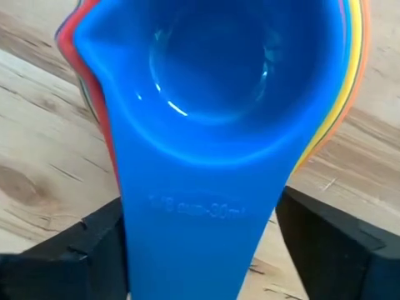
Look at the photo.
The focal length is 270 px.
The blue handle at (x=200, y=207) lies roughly 1.5 inches from the fingertips.
